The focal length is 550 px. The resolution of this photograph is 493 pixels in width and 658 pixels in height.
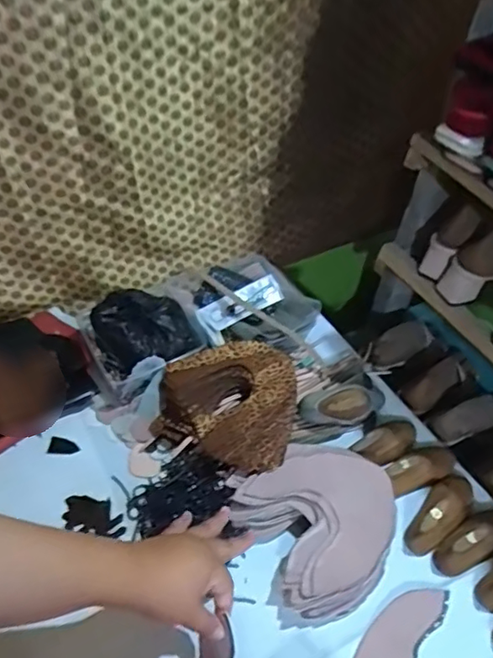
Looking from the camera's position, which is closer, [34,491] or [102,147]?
[34,491]

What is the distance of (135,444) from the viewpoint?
762mm

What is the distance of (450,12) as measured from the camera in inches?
36.63

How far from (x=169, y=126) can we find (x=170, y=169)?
2.92 inches

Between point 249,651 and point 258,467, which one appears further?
point 258,467

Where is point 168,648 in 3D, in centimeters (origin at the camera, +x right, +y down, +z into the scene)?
(-8.6, 35.1, 58.5)

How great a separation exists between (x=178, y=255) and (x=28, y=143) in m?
0.331

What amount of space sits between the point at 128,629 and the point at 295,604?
0.187 m

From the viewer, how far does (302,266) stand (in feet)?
3.971

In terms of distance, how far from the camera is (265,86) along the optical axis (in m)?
0.856

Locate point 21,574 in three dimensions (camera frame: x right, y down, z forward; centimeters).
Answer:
(-17.5, 19.1, 41.1)

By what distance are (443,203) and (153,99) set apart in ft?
1.678

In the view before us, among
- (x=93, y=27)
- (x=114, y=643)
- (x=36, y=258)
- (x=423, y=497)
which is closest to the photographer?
(x=114, y=643)

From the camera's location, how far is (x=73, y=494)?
70.1cm

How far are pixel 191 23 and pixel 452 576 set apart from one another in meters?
0.783

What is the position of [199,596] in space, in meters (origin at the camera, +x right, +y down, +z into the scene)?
(-0.043, 0.246, 0.493)

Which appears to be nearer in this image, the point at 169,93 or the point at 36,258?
the point at 169,93

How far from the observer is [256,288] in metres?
0.932

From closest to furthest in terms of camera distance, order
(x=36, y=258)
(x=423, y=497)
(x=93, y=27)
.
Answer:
(x=93, y=27) → (x=423, y=497) → (x=36, y=258)

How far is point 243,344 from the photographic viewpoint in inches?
31.78

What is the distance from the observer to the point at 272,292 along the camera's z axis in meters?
0.940

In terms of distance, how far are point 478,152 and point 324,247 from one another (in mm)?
501

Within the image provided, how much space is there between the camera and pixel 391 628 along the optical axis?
0.635 meters
